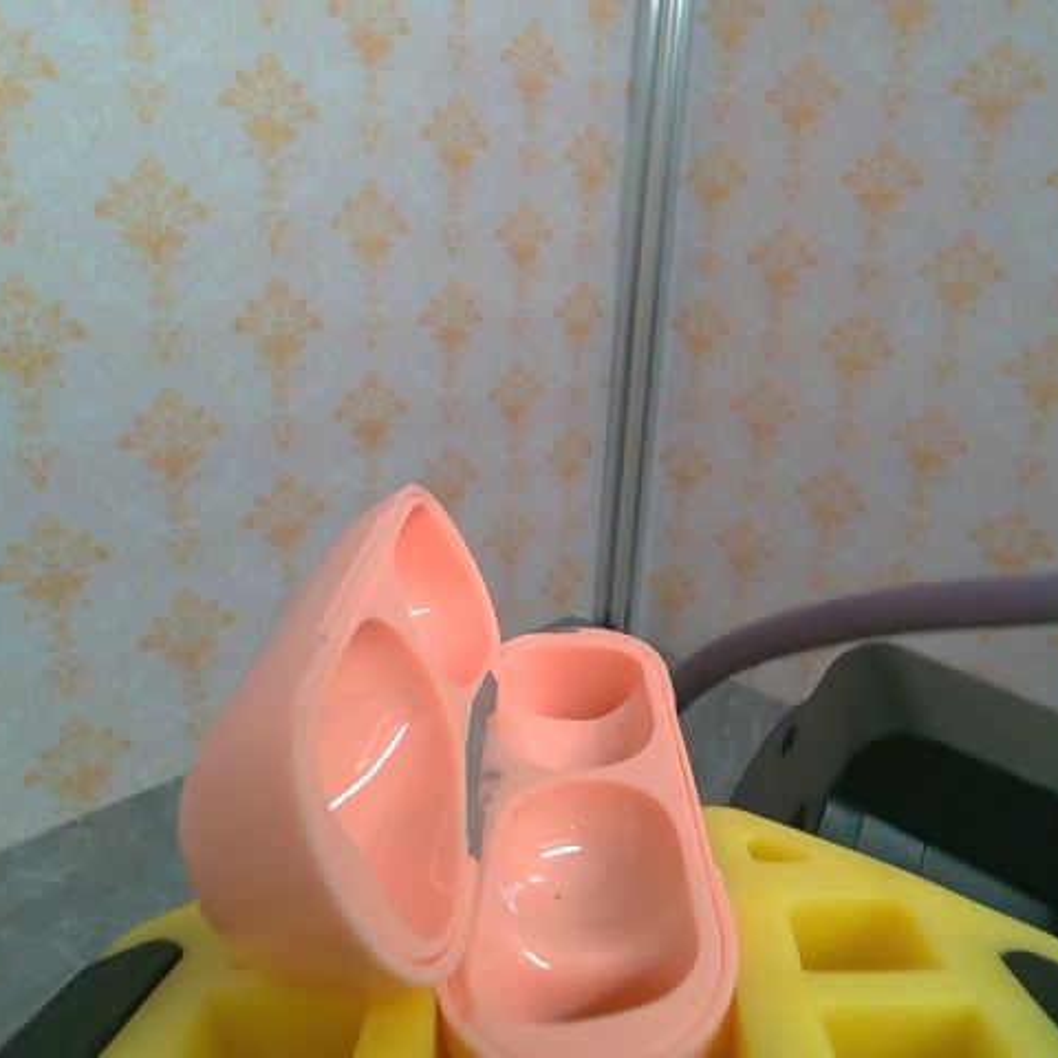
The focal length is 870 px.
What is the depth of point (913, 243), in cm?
62.7
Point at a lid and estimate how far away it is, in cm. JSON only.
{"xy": [320, 825], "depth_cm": 5.2}
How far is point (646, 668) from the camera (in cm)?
9.9
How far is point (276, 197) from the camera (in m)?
0.51
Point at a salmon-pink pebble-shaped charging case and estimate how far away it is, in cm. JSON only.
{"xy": [556, 898], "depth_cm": 7.0}
